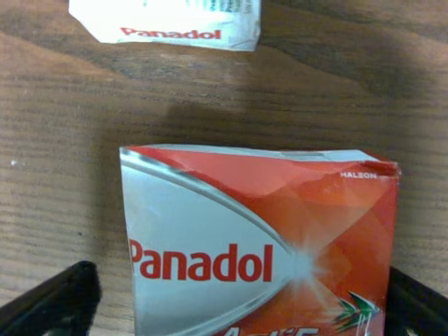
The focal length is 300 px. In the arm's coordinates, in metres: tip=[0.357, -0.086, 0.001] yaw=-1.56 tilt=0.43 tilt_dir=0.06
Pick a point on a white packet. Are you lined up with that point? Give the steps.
White packet: at (169, 21)
Where the gripper would land: (219, 275)
Gap right in the image ≈ -0.013 m
Gap up in the image ≈ 0.072 m
Image right, in the arm's axes = (cos(yaw), sin(yaw)) = (cos(-1.56), sin(-1.56)) = (0.011, -1.000)
Image up, in the arm's axes = (-sin(yaw), cos(yaw)) = (1.000, 0.011)
Move = gap right × image right + gap up × image up = -0.013 × (0.011, -1.000) + 0.072 × (1.000, 0.011) = (0.072, 0.014) m
New position = tip + move = (0.357, -0.086) + (0.072, 0.014) = (0.429, -0.072) m
Length of the move = √(0.072² + 0.014²) = 0.073 m
Lined up (within 0.02 m)? 0.073 ≥ 0.02, so no
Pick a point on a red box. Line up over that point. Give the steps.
Red box: at (258, 244)
Where the gripper would land: (219, 275)
Gap right in the image ≈ 0.010 m
Gap up in the image ≈ 0.017 m
Image right, in the arm's axes = (cos(yaw), sin(yaw)) = (cos(-1.56), sin(-1.56)) = (0.011, -1.000)
Image up, in the arm's axes = (-sin(yaw), cos(yaw)) = (1.000, 0.011)
Move = gap right × image right + gap up × image up = 0.010 × (0.011, -1.000) + 0.017 × (1.000, 0.011) = (0.017, -0.010) m
New position = tip + move = (0.357, -0.086) + (0.017, -0.010) = (0.374, -0.096) m
Length of the move = √(0.017² + (-0.010)²) = 0.01972 m
Lined up before moving (within 0.02 m)? 0.01972 < 0.02, so yes
